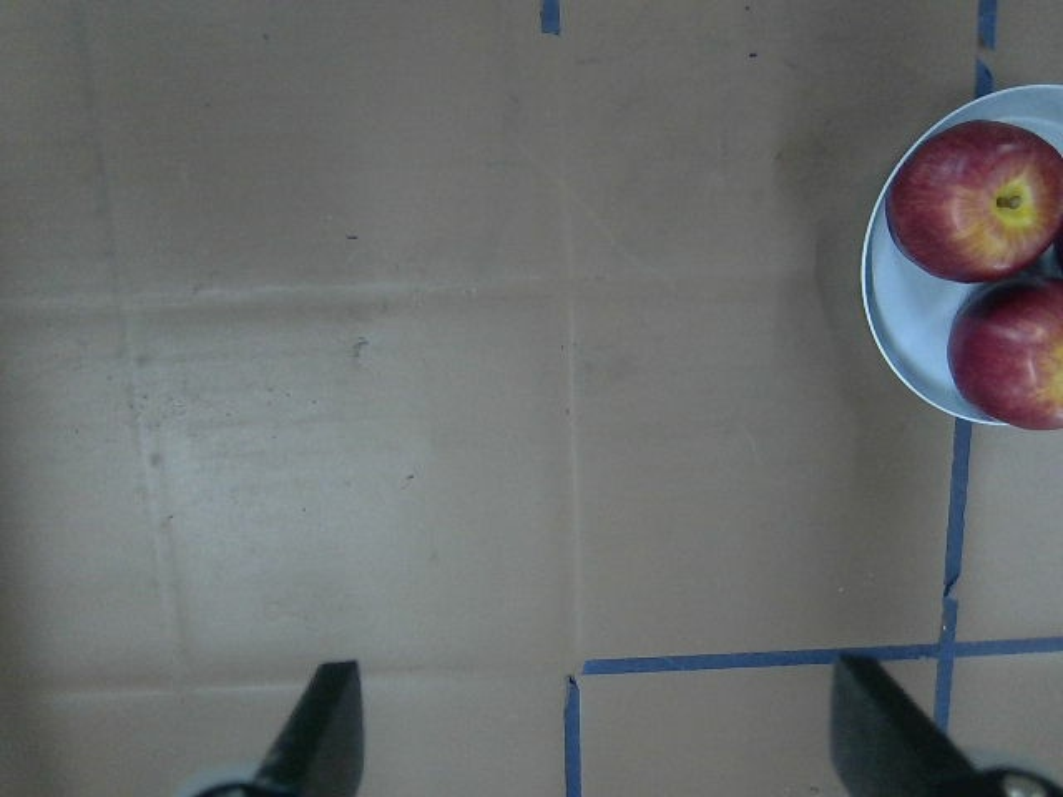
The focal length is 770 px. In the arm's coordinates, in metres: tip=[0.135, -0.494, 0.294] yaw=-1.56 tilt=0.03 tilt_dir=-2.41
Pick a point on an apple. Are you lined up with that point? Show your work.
Apple: at (975, 198)
Going straight down, the gripper lands at: (549, 436)
Error right in the picture ≈ 0.201 m
Error up in the picture ≈ 0.122 m
Picture right, in the arm's axes = (cos(yaw), sin(yaw)) = (cos(-1.56), sin(-1.56)) = (0.011, -1.000)
Picture up, in the arm's axes = (-sin(yaw), cos(yaw)) = (1.000, 0.011)
Move = error right * picture right + error up * picture up = 0.201 * (0.011, -1.000) + 0.122 * (1.000, 0.011) = (0.124, -0.200) m
New position = tip + move = (0.135, -0.494) + (0.124, -0.200) = (0.259, -0.694) m
Distance to move = sqrt(0.124^2 + (-0.200)^2) = 0.235 m
Lined up (within 0.02 m)? 0.235 >= 0.02, so no
